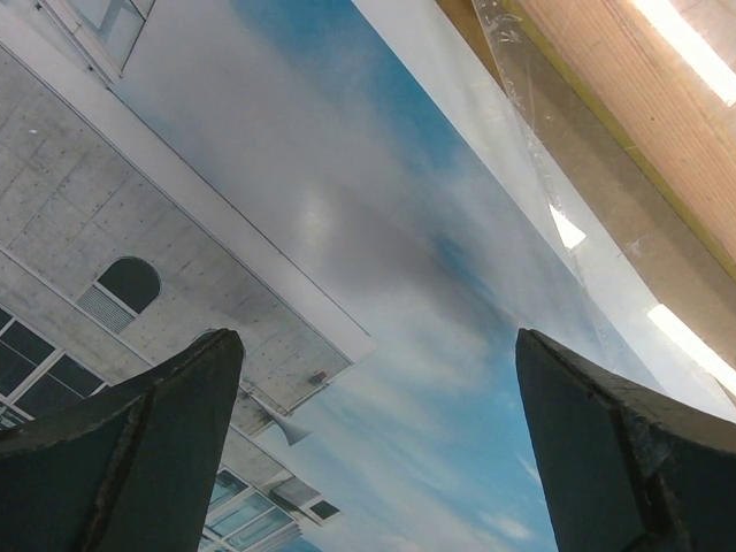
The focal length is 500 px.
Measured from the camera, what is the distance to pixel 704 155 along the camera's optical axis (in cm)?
13.1

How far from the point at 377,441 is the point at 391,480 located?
0.022 m

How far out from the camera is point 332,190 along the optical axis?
0.141m

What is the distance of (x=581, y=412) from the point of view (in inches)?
3.90

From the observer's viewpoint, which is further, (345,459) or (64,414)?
(345,459)

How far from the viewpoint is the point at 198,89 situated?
0.430ft

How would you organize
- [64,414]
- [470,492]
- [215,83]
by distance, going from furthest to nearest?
[470,492] > [215,83] > [64,414]

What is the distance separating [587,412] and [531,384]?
35 mm

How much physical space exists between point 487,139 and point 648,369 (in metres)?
0.096

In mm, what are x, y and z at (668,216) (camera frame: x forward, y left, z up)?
(140, -86, 17)

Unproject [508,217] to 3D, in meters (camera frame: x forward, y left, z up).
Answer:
(0.142, -0.041, 0.017)

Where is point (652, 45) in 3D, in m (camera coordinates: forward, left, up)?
(0.120, -0.070, 0.057)

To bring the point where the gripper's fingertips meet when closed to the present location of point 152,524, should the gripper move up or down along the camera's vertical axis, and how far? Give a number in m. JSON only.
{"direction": "down", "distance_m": 0.027}

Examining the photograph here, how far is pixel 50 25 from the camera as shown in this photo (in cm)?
12.6

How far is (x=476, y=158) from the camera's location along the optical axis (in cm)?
13.5

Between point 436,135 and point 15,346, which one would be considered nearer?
point 436,135

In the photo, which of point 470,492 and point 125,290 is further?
point 470,492

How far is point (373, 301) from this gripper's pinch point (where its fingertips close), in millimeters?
14

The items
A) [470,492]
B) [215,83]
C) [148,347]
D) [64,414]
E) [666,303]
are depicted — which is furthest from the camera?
[470,492]

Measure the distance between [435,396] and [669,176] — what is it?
0.326ft

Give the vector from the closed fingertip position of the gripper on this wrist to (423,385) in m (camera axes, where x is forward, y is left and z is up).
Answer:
(0.022, -0.016, -0.019)

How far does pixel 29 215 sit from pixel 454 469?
6.65 inches

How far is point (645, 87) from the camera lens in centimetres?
12.5

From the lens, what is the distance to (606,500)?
0.088 meters

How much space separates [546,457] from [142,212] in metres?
0.131

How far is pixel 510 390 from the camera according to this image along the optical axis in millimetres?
170

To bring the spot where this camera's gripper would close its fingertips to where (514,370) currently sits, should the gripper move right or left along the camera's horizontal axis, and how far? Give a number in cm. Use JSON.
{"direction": "right", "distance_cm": 4.6}
